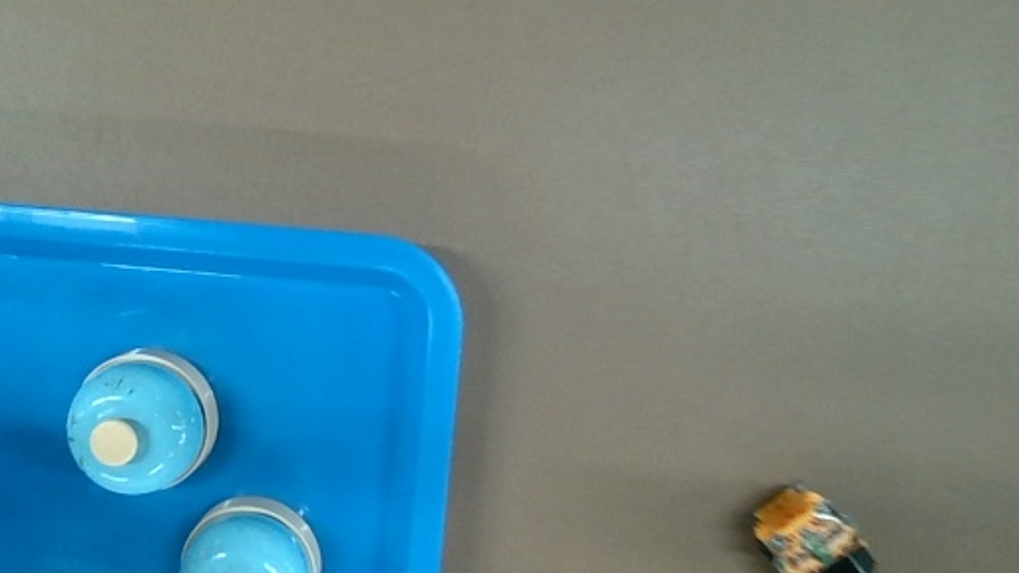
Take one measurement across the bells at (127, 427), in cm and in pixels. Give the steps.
Physical span ≈ 6.2 cm
Opposite edges: (71, 446), (212, 399)
Apparent span = √((212 − 71)² + (446 − 399)²) = 149 px
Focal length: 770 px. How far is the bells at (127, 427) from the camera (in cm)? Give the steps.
Depth = focal length × physical span ÷ apparent span = 770 × 6.2 ÷ 149 = 32.0 cm
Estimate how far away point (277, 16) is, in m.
0.336
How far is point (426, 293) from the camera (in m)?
0.316
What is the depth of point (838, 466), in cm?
34.6
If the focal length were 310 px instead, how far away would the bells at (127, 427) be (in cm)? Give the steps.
Depth = focal length × physical span ÷ apparent span = 310 × 6.2 ÷ 149 = 12.9 cm
